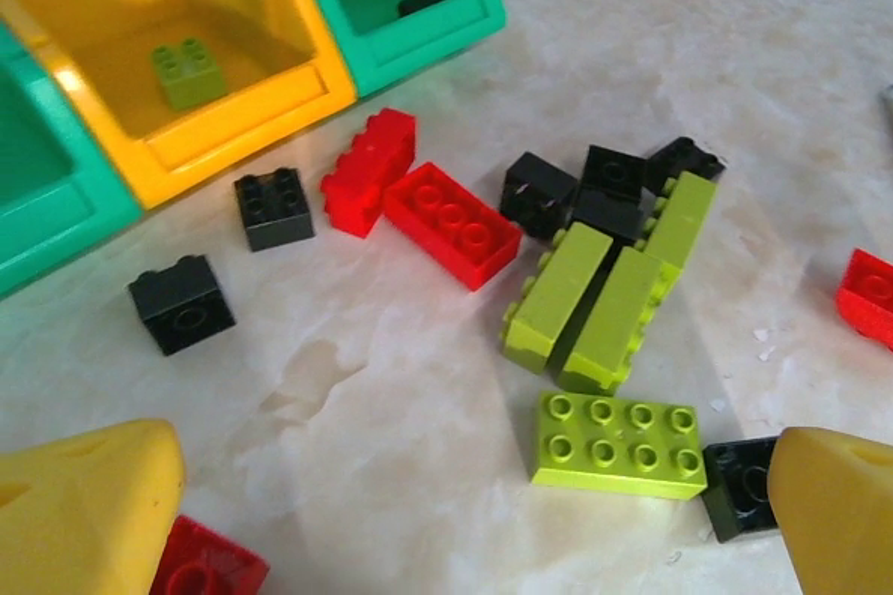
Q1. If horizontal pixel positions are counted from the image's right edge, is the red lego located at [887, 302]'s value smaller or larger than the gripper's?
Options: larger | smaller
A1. smaller

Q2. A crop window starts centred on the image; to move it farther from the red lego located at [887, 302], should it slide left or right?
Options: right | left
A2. left

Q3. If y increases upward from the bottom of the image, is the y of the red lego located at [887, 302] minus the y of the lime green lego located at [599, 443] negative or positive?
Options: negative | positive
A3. positive

